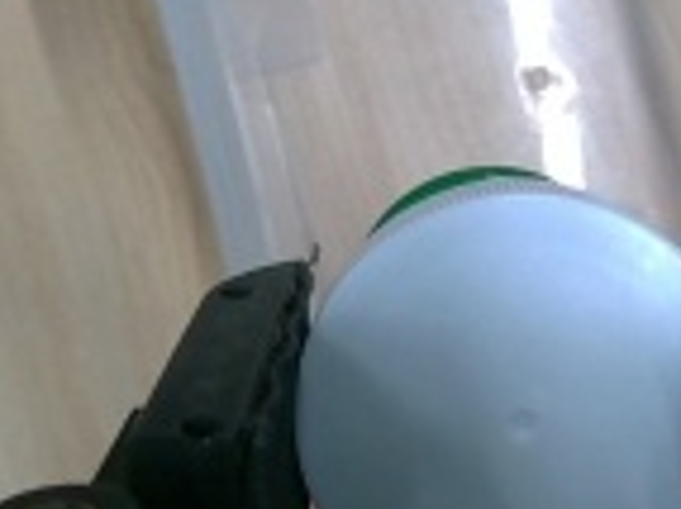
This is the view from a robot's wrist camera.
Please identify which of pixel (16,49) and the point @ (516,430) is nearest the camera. point @ (516,430)
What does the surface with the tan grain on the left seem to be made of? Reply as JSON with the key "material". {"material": "wood"}
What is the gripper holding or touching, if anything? A round, pale lid-like object
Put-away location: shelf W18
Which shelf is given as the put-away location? Shelf W18
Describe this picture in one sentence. A black gripper finger is beside a round, pale blue-white object with a bit of green showing behind it, above a clear surface and light wood grain.
